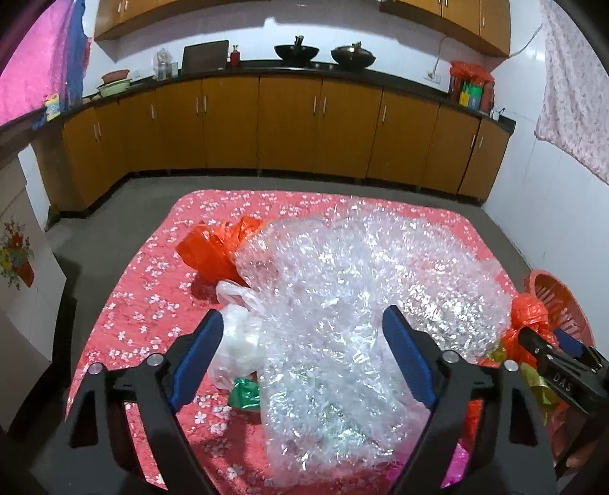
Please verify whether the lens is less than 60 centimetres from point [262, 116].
no
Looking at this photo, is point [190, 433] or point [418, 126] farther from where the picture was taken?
point [418, 126]
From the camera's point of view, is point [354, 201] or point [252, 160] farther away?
point [252, 160]
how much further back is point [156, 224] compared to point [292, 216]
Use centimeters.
76.0 centimetres
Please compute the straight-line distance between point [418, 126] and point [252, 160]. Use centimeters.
114.3 centimetres
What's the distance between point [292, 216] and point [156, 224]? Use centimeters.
109.9 centimetres
